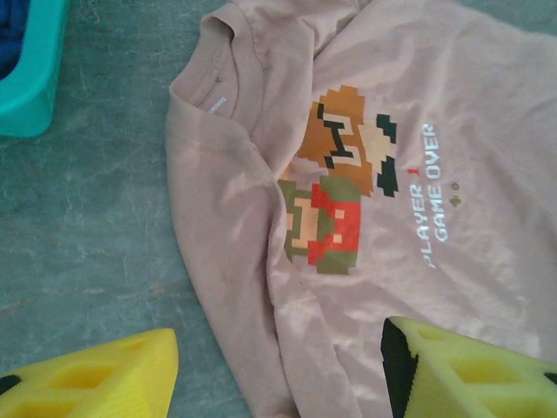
Which one is more distant from the lens: point column 69, row 286 or point column 385, row 314?
[A] point column 385, row 314
[B] point column 69, row 286
-> [A] point column 385, row 314
Which one is more distant from the lens: point column 31, row 195 or point column 528, row 269?
[A] point column 528, row 269
[B] point column 31, row 195
-> [A] point column 528, row 269
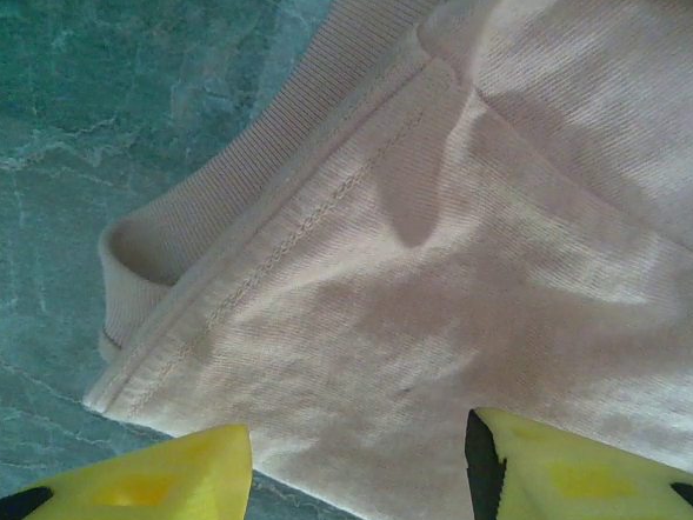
Which one is more distant from the lens: point column 70, row 433 or point column 522, row 202?
[A] point column 70, row 433
[B] point column 522, row 202
-> [A] point column 70, row 433
Which one is more distant from the lens: point column 207, row 490 or point column 502, row 235?
[A] point column 207, row 490
[B] point column 502, row 235
-> [B] point column 502, row 235
